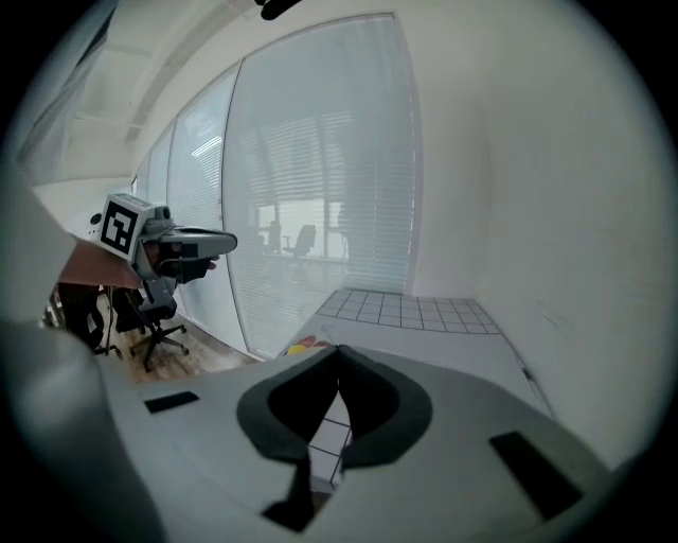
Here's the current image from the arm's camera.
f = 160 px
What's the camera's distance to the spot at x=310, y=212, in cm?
I'd estimate 68.6 centimetres.
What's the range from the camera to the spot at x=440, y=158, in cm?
The camera is 46.2 centimetres from the spot at x=440, y=158.
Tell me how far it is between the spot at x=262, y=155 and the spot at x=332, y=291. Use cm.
79.0 centimetres
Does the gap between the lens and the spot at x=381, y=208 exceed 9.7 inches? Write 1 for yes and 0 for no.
1
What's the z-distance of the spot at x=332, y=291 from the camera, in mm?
It's 753 millimetres away.
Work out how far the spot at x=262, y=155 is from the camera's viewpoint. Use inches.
About 26.7 inches.
